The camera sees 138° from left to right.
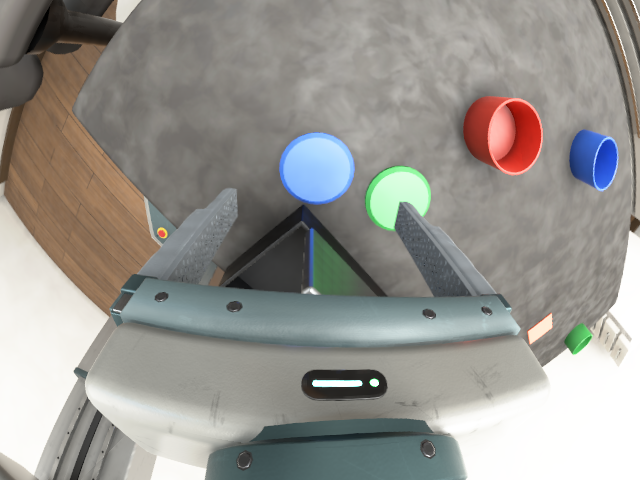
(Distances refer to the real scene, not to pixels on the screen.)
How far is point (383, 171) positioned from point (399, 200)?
41mm

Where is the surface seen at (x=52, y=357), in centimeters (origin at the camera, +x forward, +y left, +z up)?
(98.0, 177.7, -78.0)

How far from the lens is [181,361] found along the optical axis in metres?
0.051

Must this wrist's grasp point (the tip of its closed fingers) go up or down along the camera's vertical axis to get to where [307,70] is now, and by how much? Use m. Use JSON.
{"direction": "up", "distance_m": 0.157}

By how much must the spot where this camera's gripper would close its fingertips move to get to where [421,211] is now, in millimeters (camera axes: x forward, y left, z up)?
(111, -130, 11)

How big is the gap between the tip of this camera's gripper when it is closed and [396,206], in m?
0.144

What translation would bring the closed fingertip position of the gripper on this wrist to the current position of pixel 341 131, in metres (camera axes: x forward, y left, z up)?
(0.073, -0.026, 0.096)

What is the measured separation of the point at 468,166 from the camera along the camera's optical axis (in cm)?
29.7

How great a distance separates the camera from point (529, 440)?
104.4 cm

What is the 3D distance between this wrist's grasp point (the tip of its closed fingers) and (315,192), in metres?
0.102

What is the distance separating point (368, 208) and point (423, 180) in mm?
77

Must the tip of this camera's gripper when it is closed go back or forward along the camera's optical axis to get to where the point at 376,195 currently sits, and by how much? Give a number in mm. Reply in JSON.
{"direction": "forward", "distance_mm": 100}

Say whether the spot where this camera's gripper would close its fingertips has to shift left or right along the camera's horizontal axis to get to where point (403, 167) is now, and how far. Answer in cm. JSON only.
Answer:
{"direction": "right", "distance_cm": 10.0}

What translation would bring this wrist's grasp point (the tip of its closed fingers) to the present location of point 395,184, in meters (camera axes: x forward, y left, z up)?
(0.094, -0.091, 0.040)

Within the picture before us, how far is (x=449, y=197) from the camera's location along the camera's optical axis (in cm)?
31.9

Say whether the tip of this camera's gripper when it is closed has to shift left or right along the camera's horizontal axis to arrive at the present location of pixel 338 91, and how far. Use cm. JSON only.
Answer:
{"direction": "right", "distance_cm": 2.2}

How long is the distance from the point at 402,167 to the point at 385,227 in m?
0.079

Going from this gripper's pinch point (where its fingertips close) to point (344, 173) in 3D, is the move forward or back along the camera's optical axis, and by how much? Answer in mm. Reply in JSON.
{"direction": "forward", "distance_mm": 87}

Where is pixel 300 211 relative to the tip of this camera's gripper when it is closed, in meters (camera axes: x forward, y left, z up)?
(0.098, 0.021, 0.008)

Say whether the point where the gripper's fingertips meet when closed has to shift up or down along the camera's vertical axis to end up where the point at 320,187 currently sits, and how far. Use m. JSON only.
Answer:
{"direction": "up", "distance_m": 0.035}
